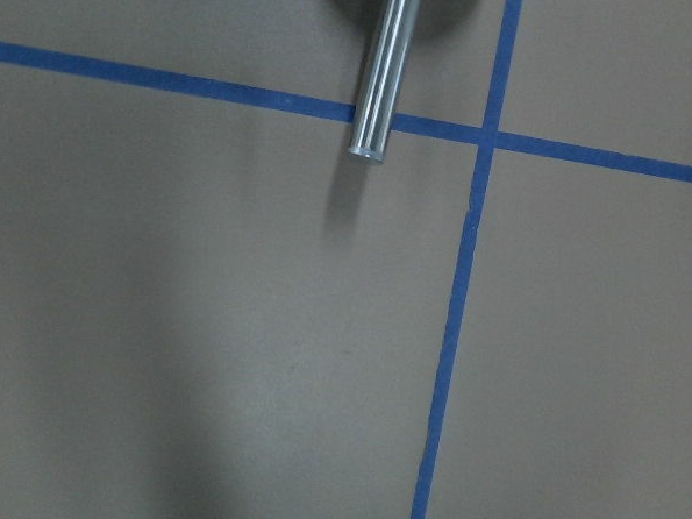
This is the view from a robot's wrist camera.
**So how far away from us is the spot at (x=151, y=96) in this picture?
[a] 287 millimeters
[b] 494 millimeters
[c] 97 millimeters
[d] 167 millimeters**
a

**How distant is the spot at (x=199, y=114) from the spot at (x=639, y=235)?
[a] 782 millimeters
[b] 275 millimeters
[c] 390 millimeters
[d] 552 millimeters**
b

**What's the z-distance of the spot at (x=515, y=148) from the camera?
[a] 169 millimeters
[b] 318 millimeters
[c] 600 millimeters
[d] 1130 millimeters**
b

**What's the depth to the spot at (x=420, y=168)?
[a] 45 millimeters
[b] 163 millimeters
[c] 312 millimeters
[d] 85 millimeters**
c

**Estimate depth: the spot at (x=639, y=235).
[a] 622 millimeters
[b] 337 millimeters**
b

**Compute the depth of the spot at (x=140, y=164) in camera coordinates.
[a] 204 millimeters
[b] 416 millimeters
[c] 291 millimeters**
c

